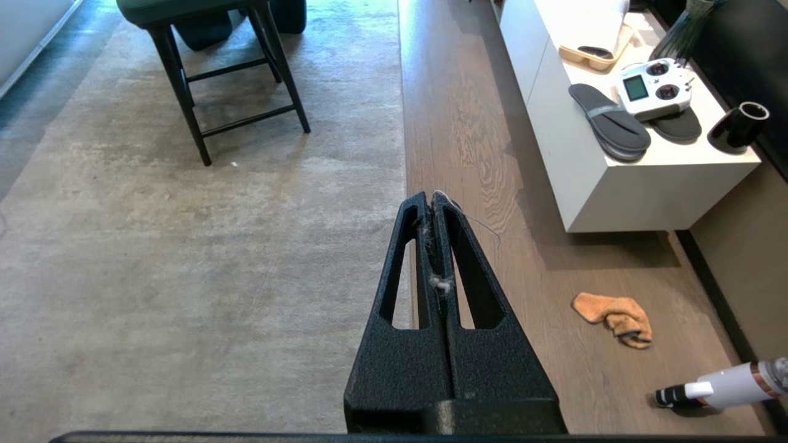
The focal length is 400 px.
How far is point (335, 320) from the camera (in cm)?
116.2
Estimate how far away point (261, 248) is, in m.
1.296
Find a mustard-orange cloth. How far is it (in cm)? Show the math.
Location: (617, 309)
Opposite edges: (609, 326), (627, 297)
Span in the image = √((627 - 609)² + (326 - 297)²) = 34 px
True span ≈ 10.0 cm
Depth = focal length × true span / span in the image = 400 × 10.0 / 34 = 117.6 cm
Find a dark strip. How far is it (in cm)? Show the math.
Location: (274, 112)
Opposite edges: (203, 135), (294, 106)
Span in the image = √((294 - 203)² + (135 - 106)²) = 96 px
True span ≈ 34.4 cm
Depth = focal length × true span / span in the image = 400 × 34.4 / 96 = 143.3 cm
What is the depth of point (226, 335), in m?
1.137
